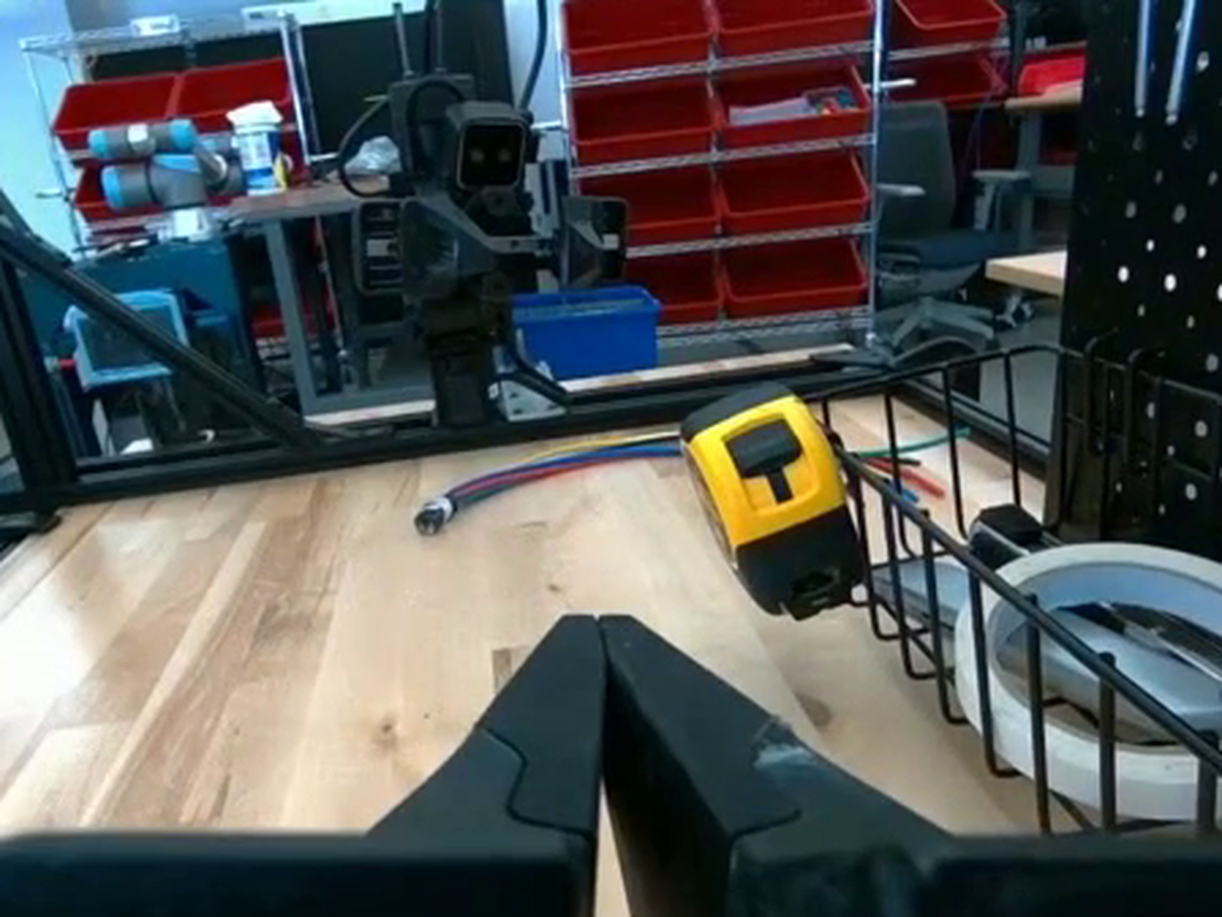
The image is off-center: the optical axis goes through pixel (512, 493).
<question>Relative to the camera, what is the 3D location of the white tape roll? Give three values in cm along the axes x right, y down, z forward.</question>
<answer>22.5, 3.0, 29.4</answer>
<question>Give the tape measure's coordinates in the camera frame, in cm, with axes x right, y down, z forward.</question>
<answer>9.9, -1.1, 33.1</answer>
